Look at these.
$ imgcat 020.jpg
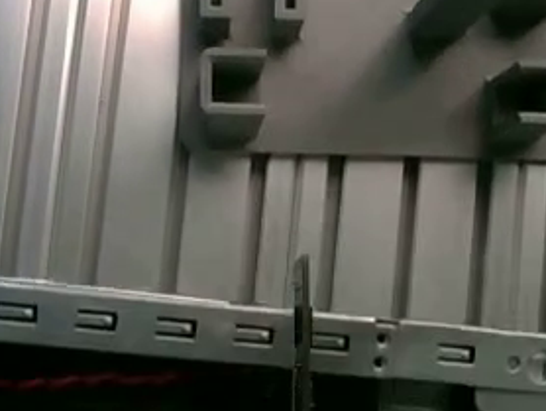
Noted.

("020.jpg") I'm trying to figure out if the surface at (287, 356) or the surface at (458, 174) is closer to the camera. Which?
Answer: the surface at (287, 356)
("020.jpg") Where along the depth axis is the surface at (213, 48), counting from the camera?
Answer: 0.362 m
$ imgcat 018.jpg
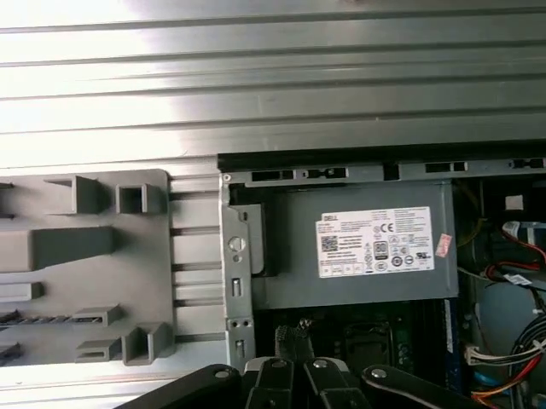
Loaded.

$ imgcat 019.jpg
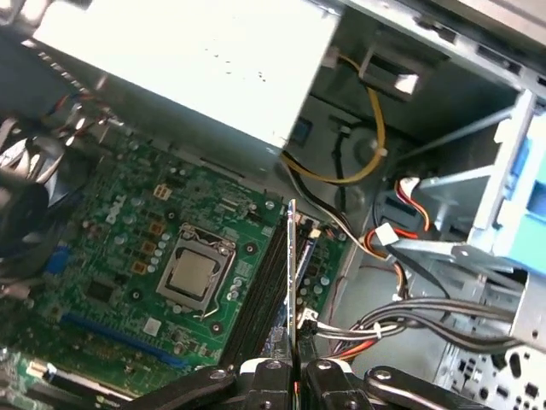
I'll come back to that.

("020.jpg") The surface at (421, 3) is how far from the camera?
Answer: 0.390 m
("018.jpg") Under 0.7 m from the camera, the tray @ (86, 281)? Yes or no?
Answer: yes
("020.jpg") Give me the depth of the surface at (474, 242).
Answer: 0.411 m
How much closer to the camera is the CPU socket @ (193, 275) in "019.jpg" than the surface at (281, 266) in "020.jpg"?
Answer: 0.102 m
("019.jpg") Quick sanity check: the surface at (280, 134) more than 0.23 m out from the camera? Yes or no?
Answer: no
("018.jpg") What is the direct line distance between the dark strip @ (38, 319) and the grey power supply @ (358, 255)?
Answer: 0.345 m
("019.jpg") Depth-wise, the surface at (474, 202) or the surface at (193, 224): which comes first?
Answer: the surface at (474, 202)
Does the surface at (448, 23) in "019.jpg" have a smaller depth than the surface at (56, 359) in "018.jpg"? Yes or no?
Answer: yes
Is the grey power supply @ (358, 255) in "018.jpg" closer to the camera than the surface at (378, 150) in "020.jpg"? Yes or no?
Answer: yes
